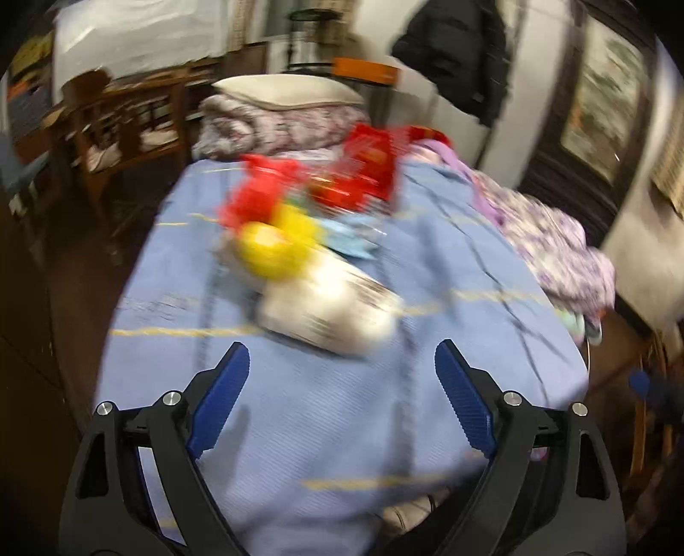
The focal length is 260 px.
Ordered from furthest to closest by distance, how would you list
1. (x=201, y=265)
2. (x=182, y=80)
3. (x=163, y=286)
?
1. (x=182, y=80)
2. (x=201, y=265)
3. (x=163, y=286)

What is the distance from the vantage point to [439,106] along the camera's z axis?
121.9 cm

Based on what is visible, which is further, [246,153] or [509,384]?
[246,153]

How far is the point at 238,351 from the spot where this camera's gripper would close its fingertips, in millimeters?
53

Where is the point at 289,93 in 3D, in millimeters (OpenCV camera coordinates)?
(-221, -733, 881)

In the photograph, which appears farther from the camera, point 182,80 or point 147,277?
point 182,80

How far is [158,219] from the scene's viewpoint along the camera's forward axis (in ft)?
0.898

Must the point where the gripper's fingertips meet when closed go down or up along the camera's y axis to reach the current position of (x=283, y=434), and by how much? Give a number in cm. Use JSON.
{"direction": "down", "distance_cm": 6.6}

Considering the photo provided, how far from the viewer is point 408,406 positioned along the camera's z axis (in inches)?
6.45

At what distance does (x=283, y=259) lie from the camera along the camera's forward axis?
159 mm

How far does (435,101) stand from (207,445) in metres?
1.607

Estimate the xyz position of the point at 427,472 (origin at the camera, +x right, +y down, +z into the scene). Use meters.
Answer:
(0.054, 0.128, 0.127)

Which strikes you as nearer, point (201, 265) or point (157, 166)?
point (201, 265)

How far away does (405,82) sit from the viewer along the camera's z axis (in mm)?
1322

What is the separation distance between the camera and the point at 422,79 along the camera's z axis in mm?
1243

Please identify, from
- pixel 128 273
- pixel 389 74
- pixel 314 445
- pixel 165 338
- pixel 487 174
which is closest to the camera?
pixel 314 445

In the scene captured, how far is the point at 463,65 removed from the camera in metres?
0.615

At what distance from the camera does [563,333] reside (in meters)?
0.230

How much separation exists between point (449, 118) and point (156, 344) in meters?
1.622

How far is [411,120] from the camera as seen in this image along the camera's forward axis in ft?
4.749

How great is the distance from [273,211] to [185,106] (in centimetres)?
158.3

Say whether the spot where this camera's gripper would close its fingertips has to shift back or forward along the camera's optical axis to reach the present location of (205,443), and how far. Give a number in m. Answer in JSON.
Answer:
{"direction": "back", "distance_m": 0.070}

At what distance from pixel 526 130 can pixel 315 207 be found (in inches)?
60.74

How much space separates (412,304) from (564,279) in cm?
58.9

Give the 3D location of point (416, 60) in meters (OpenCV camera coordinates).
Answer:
(0.252, -0.737, 0.664)

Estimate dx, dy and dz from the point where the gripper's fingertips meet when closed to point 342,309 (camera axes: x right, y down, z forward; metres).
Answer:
(0.000, -0.011, 0.044)

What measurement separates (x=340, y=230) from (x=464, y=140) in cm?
146.2
